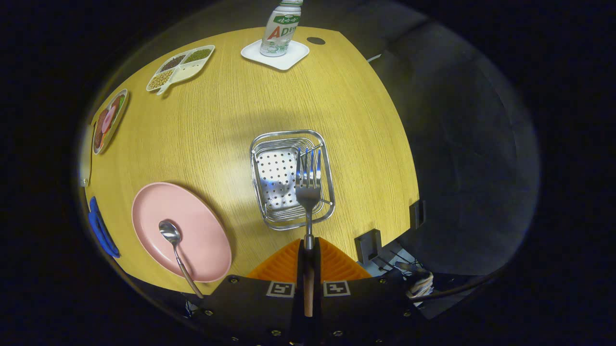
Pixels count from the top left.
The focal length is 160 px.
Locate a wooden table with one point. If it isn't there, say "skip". (x=231, y=110)
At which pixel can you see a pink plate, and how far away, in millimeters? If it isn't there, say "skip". (x=202, y=240), 195 millimeters
